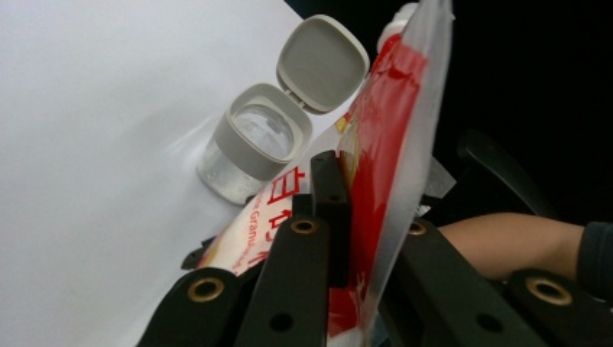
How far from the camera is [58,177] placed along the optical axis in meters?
0.262

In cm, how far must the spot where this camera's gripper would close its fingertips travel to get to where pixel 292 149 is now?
19.0

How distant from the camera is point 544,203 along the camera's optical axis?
524 mm

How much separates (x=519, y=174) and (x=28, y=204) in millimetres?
638

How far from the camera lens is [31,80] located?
0.933 ft

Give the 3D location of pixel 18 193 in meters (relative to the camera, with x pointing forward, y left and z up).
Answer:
(0.243, 0.225, -0.015)

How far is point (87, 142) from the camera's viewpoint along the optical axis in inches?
11.26

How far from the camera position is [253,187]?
0.299 m

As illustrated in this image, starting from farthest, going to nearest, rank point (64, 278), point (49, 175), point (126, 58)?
1. point (126, 58)
2. point (49, 175)
3. point (64, 278)

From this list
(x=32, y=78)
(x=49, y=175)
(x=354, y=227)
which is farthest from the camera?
(x=32, y=78)

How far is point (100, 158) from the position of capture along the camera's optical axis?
286mm

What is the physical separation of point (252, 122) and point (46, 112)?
0.598ft

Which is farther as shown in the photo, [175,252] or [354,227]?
[175,252]

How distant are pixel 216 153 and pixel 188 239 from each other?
8.5 centimetres

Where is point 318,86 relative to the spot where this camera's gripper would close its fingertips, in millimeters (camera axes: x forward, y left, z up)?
(184, -2, 85)

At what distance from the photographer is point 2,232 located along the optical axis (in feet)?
0.751

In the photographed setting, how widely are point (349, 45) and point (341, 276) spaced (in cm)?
21.8

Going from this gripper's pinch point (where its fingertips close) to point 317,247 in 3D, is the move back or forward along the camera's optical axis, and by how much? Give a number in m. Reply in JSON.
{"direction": "back", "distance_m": 0.043}

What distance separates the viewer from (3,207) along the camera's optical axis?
0.772 ft

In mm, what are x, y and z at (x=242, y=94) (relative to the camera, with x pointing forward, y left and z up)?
(273, 56, 69)

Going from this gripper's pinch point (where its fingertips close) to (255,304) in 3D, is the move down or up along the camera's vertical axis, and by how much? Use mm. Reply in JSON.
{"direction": "down", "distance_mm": 21}

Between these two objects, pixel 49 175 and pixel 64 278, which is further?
pixel 49 175

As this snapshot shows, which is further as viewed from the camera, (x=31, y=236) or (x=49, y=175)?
(x=49, y=175)

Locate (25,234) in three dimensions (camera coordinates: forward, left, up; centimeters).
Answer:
(23.5, 21.2, -4.6)

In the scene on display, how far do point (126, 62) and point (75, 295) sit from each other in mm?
241

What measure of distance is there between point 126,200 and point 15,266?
0.086 meters

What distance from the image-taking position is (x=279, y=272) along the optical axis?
61 mm
